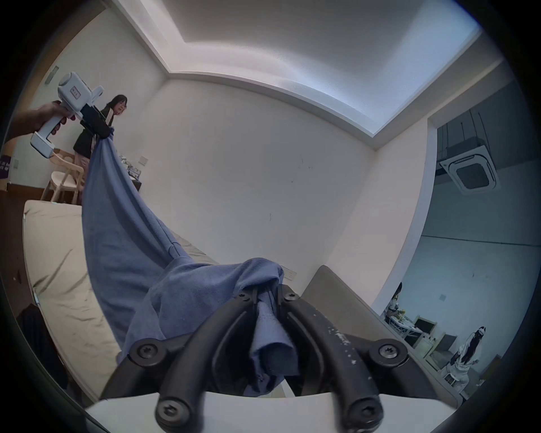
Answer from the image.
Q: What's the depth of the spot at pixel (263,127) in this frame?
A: Somewhere near 4.9 feet.
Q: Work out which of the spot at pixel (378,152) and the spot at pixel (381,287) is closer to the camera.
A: The nearer one is the spot at pixel (381,287).
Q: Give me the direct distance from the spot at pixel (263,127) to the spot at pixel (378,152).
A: roughly 4.2 feet
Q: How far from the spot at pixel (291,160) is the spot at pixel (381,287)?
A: Roughly 4.2 feet.
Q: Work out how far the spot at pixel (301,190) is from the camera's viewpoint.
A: It's 4.8 feet away.
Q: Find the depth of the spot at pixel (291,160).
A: 4.8 feet.
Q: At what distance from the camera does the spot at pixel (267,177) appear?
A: Depth: 4.9 feet.
